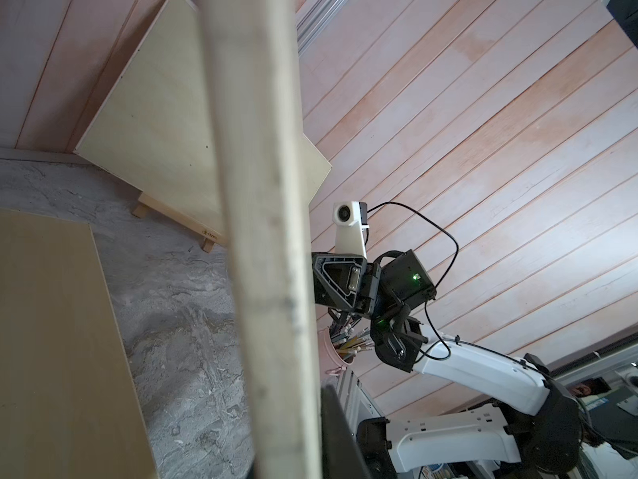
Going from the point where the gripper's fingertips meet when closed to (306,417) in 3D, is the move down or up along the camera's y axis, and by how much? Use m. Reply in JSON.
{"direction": "up", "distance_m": 0.018}

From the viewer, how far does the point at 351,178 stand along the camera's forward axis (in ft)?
2.400

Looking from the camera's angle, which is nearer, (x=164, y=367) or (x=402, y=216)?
(x=164, y=367)

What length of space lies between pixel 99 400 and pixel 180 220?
0.332 metres

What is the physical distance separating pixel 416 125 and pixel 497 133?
179mm

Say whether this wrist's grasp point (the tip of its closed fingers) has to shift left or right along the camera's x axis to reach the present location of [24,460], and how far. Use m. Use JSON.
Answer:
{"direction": "left", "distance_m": 0.227}

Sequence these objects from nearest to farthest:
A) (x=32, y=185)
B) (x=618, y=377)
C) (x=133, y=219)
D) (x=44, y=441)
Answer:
(x=44, y=441), (x=32, y=185), (x=133, y=219), (x=618, y=377)

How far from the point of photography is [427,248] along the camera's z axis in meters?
0.720

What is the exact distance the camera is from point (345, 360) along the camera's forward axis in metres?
0.608

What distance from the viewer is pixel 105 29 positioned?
15.15 inches

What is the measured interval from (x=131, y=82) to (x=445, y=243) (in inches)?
28.56

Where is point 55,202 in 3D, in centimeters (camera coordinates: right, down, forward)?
(-40.6, -5.3, 39.9)

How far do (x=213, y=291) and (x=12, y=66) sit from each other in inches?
16.48

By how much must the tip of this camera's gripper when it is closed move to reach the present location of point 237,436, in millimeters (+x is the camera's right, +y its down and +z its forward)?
(-128, 242, 324)

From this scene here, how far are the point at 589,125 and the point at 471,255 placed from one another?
0.345 m

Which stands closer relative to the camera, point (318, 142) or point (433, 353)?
point (433, 353)

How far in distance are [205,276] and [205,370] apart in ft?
0.611

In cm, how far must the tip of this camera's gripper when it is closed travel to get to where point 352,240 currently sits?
28.9

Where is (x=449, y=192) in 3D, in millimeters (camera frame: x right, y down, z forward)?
(325, -108, 684)

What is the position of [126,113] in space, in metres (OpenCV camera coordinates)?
(-0.307, -0.187, 0.421)

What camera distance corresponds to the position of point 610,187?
24.21 inches

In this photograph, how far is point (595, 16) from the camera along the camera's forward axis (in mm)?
567

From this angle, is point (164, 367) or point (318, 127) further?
point (318, 127)

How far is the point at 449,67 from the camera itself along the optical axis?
25.05 inches

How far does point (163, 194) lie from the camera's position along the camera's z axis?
492 mm

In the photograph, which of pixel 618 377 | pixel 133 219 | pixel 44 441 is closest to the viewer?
pixel 44 441

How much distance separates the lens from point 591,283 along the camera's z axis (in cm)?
65.3
